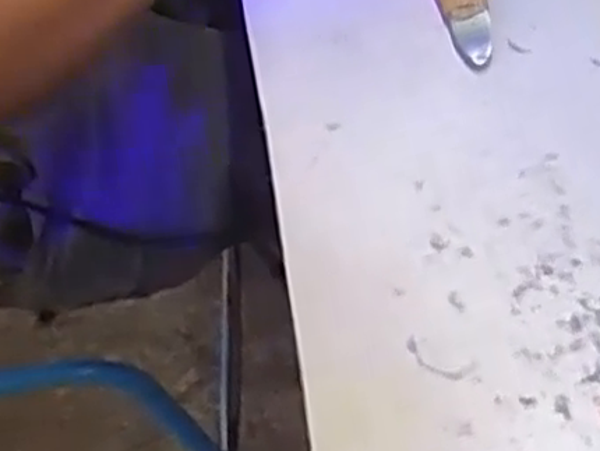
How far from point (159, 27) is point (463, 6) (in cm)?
33.7

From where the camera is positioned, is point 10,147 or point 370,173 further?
point 10,147

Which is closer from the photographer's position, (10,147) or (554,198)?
(554,198)

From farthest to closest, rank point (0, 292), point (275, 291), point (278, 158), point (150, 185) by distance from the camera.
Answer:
point (275, 291), point (150, 185), point (0, 292), point (278, 158)

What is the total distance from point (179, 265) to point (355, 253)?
33.2 cm

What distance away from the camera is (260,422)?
1.244 m

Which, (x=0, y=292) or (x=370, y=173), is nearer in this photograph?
(x=370, y=173)

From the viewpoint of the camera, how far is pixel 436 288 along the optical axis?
41.1 centimetres

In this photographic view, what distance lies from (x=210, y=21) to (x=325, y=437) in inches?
19.19

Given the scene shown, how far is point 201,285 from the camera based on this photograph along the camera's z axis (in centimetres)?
133.7

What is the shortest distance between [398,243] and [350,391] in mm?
77

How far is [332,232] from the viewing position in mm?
451

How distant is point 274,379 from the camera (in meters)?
1.278

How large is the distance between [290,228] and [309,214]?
0.011m

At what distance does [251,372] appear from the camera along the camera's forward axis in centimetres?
129.0

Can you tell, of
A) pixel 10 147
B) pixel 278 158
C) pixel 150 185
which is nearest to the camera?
pixel 278 158

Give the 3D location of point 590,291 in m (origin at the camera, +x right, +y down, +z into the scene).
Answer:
(0.124, 0.029, 0.397)

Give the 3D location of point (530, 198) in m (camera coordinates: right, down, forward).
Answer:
(0.107, -0.012, 0.432)

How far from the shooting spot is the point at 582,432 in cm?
35.3

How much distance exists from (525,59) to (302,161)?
135mm

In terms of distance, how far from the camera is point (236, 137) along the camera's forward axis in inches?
34.25

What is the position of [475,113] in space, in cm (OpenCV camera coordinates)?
(9.0, -5.7, 48.0)

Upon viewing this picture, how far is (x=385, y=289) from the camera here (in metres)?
0.419
